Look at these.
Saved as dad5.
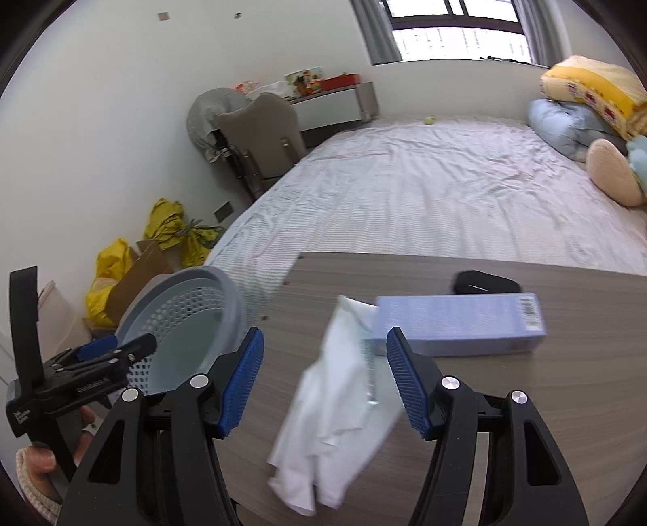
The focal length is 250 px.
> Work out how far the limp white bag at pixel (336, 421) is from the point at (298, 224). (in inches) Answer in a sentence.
The vector from the limp white bag at pixel (336, 421) to the point at (298, 224) has a length of 20.1 inches.
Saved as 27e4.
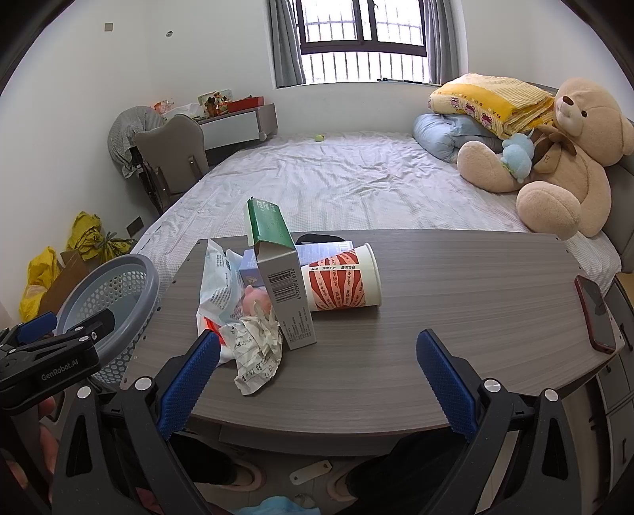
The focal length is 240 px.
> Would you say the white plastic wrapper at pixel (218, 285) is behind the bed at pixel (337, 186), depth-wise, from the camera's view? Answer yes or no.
no
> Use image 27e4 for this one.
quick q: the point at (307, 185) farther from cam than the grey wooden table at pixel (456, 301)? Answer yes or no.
yes
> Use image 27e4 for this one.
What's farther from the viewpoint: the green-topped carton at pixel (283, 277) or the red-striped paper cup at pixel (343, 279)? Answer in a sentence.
Between the green-topped carton at pixel (283, 277) and the red-striped paper cup at pixel (343, 279), the one lying at greater depth is the red-striped paper cup.
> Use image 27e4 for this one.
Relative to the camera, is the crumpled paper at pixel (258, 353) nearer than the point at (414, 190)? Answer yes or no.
yes
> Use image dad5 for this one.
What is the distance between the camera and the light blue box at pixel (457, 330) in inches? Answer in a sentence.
In camera coordinates, the light blue box at pixel (457, 330) has a depth of 6.7 inches.
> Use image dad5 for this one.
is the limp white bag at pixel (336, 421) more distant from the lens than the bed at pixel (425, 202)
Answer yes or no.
no
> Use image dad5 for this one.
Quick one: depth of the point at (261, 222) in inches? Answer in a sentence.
Looking through the camera, the point at (261, 222) is about 26.3 inches away.
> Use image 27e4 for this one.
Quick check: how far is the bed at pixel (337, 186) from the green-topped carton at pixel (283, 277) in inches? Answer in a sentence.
Taking depth into account, the bed at pixel (337, 186) and the green-topped carton at pixel (283, 277) are 26.4 inches apart.
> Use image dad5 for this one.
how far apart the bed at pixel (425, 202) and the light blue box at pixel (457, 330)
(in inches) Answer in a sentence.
The vector from the bed at pixel (425, 202) to the light blue box at pixel (457, 330) has a length of 17.1 inches.
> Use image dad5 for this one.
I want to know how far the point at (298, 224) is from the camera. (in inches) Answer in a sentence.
Measured from the camera, the point at (298, 224) is 24.0 inches away.
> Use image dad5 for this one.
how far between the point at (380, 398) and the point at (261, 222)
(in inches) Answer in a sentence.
From the point at (380, 398) to the point at (261, 222) it is 23.2 inches.
